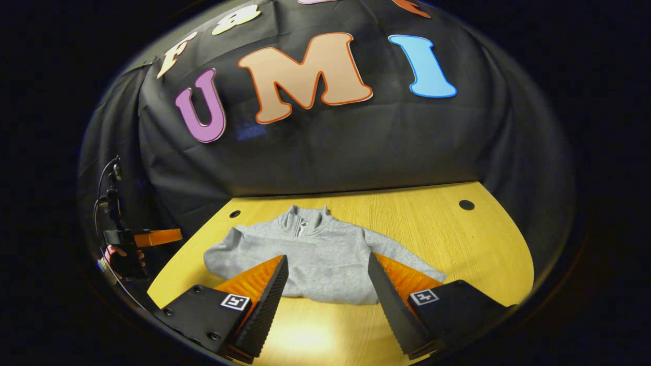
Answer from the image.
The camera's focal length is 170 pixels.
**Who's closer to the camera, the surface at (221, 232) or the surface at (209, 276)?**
the surface at (209, 276)

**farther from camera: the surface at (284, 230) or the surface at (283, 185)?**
the surface at (283, 185)

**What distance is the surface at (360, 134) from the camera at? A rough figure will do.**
47 centimetres

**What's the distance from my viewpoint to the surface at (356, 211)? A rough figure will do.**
48 centimetres

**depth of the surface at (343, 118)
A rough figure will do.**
46 centimetres

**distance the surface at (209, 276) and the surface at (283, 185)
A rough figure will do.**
45 centimetres

